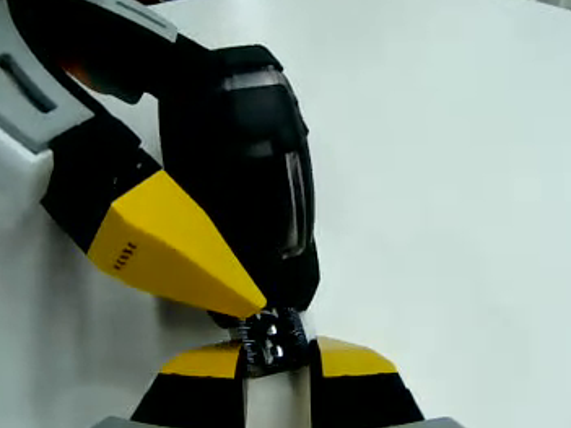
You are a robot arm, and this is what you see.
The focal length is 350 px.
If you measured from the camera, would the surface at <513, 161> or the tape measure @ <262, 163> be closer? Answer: tape measure @ <262, 163>
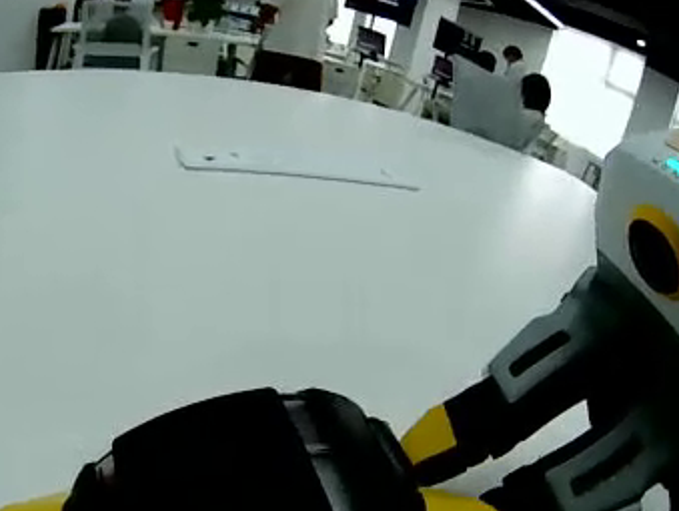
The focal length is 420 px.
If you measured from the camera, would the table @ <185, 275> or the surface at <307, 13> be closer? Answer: table @ <185, 275>
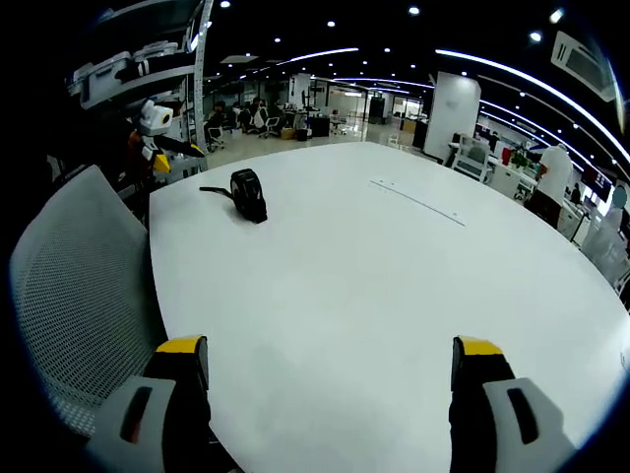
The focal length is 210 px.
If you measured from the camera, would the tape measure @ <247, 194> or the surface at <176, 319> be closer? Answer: surface at <176, 319>
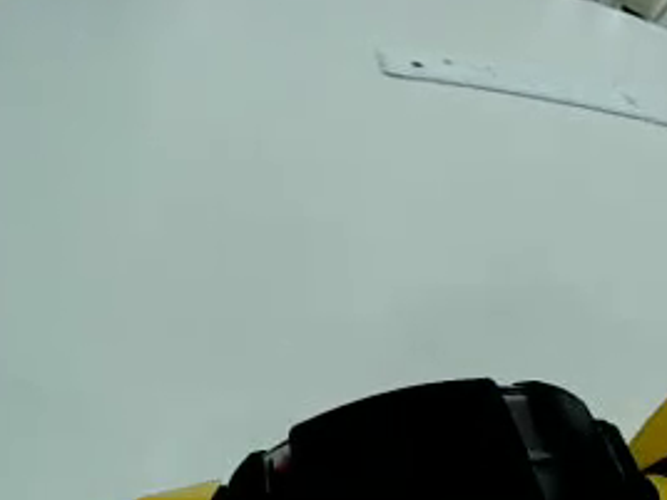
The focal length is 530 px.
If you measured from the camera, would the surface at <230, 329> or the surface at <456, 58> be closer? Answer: surface at <230, 329>
